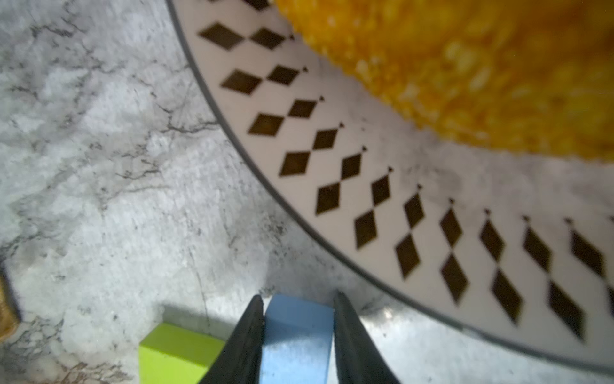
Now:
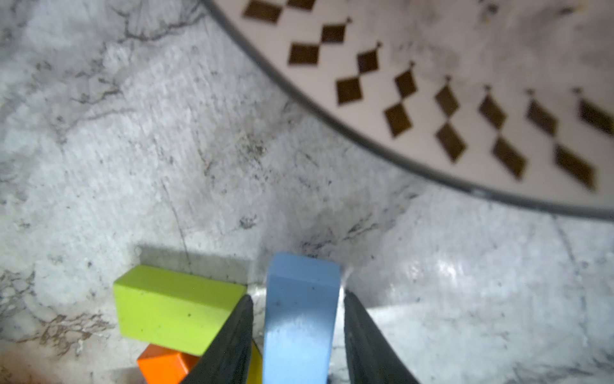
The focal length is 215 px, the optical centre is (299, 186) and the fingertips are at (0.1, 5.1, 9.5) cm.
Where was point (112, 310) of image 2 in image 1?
[131, 362]
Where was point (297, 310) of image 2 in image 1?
out of view
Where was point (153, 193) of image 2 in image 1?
[180, 258]
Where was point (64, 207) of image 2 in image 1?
[97, 264]
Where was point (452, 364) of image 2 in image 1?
out of view
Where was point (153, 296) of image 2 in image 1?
[175, 360]
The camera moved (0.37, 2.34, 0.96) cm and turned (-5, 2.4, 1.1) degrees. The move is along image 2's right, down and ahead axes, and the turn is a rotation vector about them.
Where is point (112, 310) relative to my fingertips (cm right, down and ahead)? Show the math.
In image 1: (131, 362)
Lens distortion: small, but non-square pixels can throw off triangulation
Depth ≈ 12.4 cm
Right of the camera ≈ -10.8 cm
Down from the camera ≈ 6.7 cm
Offset = (right, down, depth) - fingertips = (-10.8, 6.7, 12.4) - (0.1, 5.1, 9.5) = (-10.9, 1.6, 2.9) cm
Would closing now pinch that exact spot? no
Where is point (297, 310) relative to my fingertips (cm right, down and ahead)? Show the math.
In image 1: out of view, so can't triangulate
Depth ≈ 8.0 cm
Right of the camera ≈ -0.1 cm
Down from the camera ≈ 4.3 cm
Offset = (right, down, depth) - fingertips = (-0.1, 4.3, 8.0) - (0.1, 5.1, 9.5) = (-0.2, -0.8, -1.5) cm
Would closing now pinch that exact spot? maybe
